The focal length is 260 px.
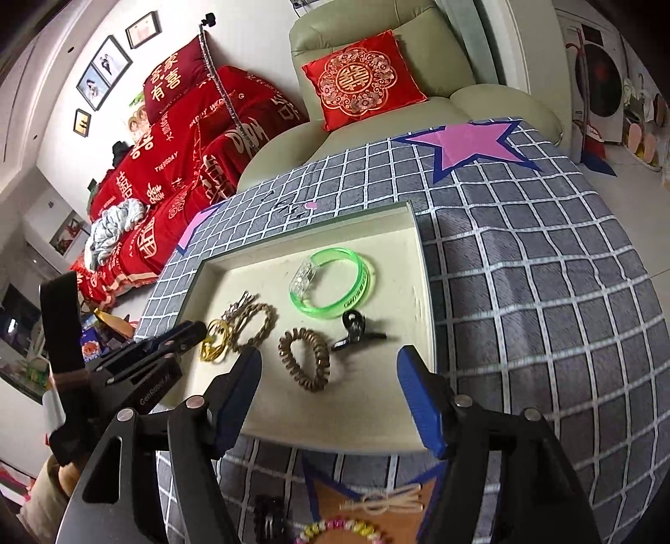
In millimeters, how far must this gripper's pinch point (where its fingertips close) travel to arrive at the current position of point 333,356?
81

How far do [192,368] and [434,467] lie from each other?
27.6 cm

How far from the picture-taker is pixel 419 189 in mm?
282

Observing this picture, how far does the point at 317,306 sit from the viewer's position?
0.244 m

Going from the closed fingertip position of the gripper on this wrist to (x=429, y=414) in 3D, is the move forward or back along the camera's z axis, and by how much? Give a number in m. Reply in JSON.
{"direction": "back", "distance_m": 0.054}

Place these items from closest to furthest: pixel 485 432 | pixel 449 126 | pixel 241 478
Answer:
pixel 485 432, pixel 241 478, pixel 449 126

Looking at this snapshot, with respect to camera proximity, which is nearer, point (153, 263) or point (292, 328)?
point (292, 328)

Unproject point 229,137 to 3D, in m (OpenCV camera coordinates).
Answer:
(-0.385, -0.582, 0.832)

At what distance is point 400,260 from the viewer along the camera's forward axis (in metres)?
0.234

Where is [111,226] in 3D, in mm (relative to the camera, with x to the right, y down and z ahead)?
(-1776, -487, 1513)

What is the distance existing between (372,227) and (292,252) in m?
0.102

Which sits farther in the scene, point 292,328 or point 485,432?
point 292,328

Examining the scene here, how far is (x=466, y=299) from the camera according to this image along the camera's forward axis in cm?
18.6

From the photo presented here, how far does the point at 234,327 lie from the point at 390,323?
0.562 feet

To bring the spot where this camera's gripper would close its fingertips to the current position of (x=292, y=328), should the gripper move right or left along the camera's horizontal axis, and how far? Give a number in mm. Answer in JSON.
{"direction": "left", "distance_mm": 35}

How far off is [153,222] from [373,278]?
4.910ft

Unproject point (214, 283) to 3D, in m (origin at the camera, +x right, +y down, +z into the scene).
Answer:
(-0.164, -0.003, 0.346)

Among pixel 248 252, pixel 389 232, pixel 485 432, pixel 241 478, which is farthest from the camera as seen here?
pixel 248 252

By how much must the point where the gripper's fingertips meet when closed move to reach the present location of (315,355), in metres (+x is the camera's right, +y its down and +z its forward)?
(-0.011, 0.018, 0.066)

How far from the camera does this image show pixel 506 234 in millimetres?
195

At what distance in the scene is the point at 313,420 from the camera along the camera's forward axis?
0.181 m

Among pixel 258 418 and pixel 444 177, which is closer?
pixel 258 418

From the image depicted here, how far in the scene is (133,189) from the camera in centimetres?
158.6

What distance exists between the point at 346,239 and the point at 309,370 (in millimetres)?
143

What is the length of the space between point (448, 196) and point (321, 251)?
0.156m

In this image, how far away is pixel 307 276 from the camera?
0.856 ft

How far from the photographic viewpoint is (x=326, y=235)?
27.5 cm
